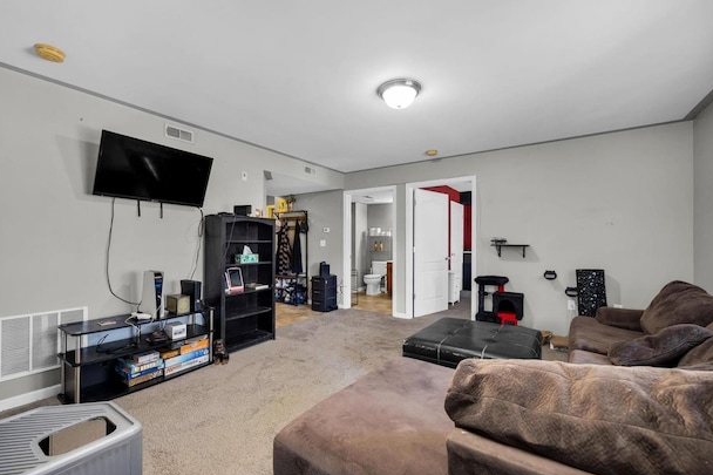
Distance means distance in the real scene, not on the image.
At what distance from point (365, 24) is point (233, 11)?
757mm

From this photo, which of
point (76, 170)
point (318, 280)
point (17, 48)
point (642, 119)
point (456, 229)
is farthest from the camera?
point (456, 229)

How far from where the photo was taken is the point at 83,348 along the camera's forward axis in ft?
8.03

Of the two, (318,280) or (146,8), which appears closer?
(146,8)

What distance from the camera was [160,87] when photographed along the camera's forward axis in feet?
8.41

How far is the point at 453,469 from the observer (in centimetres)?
83

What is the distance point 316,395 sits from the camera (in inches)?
96.6

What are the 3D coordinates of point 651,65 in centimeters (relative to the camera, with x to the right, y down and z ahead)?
(216, -126, 234)

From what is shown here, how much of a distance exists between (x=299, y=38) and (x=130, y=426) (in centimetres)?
214

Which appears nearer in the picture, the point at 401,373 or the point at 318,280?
the point at 401,373

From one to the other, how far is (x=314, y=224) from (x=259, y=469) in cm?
483

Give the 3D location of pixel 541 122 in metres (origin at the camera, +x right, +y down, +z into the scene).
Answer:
(1.98, -1.23, 3.40)

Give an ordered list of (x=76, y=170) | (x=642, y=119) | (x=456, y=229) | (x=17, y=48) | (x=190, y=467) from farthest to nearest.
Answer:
(x=456, y=229)
(x=642, y=119)
(x=76, y=170)
(x=17, y=48)
(x=190, y=467)

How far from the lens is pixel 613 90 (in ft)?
8.89

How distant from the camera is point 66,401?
2314 millimetres

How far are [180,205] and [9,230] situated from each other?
4.19 feet

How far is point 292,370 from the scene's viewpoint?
9.68 ft

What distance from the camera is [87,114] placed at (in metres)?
2.63

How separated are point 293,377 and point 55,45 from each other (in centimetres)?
303

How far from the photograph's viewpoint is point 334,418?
4.25ft

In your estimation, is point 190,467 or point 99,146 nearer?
point 190,467

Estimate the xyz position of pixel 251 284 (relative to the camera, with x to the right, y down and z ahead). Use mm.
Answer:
(-1354, 606, 3940)

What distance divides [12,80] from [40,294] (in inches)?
64.3
